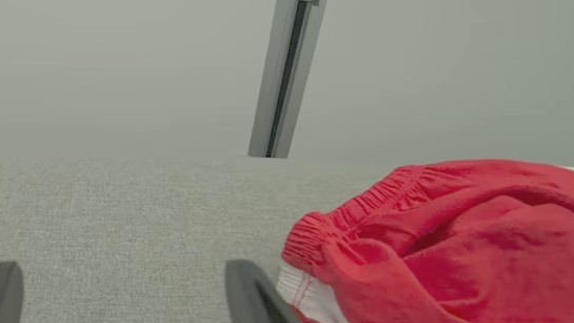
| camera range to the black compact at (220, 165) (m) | black compact not found |
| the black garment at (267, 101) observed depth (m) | no black garment in this image |
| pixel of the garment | (492, 300) |
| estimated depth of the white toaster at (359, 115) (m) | no white toaster in view |
